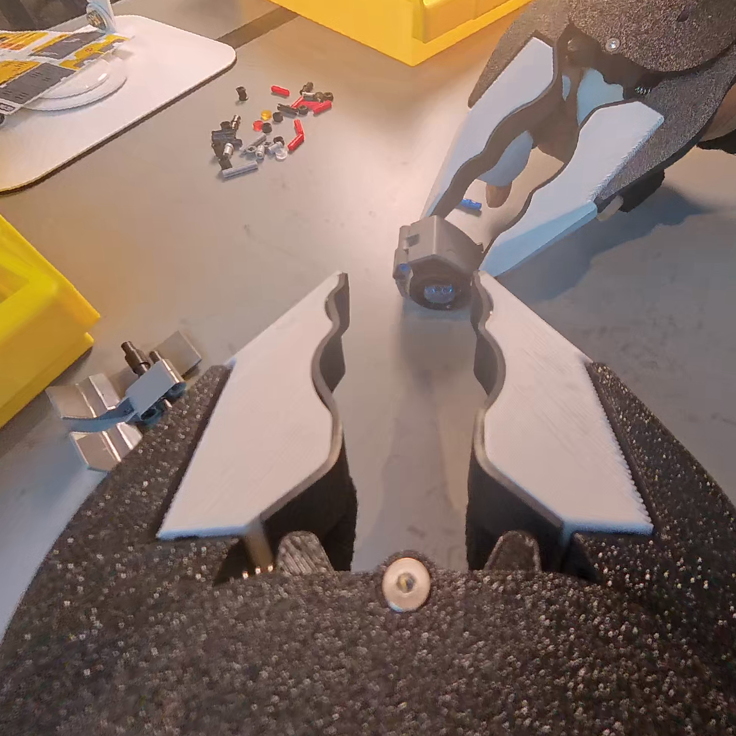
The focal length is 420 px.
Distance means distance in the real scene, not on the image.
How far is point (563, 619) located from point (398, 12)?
15.57 inches

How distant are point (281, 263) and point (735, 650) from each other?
0.777ft

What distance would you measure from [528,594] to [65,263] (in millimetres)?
295

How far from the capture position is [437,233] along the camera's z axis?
0.188 m

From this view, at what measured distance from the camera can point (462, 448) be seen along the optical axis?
0.185m

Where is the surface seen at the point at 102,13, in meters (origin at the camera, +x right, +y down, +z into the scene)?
(-0.224, -0.307, 0.355)

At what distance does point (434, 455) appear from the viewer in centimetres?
18.6

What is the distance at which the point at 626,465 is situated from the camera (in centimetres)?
6.9

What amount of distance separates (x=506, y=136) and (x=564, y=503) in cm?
18.2

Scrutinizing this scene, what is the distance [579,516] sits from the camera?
2.50 inches

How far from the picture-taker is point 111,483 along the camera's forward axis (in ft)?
0.251

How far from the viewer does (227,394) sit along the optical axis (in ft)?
0.299

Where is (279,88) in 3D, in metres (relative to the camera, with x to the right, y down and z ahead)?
(-0.070, -0.227, 0.323)

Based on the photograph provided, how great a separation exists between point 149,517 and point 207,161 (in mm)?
290

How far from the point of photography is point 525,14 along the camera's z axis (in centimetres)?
16.7

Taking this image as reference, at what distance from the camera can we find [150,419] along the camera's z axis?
20.3 centimetres

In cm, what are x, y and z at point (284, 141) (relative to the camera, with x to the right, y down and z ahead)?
(-5.9, -16.8, 29.7)

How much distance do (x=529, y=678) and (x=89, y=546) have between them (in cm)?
6.1
